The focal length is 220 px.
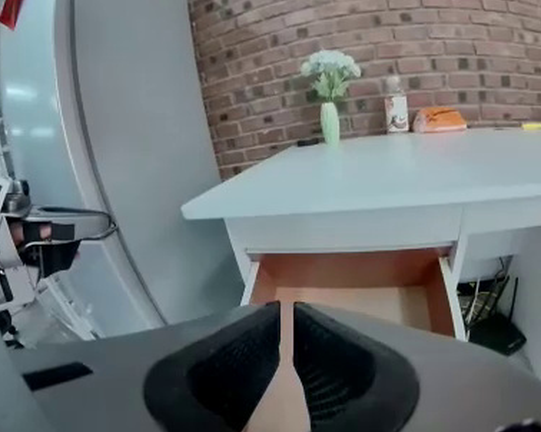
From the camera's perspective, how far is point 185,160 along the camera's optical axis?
2.204 ft

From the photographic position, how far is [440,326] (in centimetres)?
23.2

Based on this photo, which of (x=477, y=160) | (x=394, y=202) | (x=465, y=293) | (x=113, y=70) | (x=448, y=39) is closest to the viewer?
(x=394, y=202)

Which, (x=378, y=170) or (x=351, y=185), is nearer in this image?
(x=351, y=185)

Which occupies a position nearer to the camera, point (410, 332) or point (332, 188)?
point (410, 332)

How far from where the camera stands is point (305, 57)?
63.5cm

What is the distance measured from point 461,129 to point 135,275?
997 millimetres

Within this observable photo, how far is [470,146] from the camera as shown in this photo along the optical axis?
0.305 metres

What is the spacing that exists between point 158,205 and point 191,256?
0.672ft

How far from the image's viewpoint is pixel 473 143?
32.1 centimetres

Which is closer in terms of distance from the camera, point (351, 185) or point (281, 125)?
point (351, 185)

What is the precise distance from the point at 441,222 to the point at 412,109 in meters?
0.602

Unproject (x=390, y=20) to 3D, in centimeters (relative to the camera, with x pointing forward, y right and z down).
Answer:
(48.8, 38.6, -64.6)

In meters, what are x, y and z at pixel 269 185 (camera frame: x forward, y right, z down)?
(0.292, -0.001, -0.042)

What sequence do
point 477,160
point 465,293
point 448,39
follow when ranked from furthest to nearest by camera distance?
point 465,293 > point 448,39 > point 477,160

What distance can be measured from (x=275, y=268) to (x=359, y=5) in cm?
85.2

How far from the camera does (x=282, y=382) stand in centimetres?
29.6

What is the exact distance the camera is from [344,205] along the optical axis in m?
0.194

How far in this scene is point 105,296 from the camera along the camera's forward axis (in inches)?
20.01

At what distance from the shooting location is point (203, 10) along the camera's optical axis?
0.649 meters

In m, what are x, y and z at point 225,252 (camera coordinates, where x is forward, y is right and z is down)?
(0.881, -0.185, 0.150)

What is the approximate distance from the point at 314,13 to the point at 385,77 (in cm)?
33.9

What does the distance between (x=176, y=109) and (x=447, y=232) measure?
0.755m
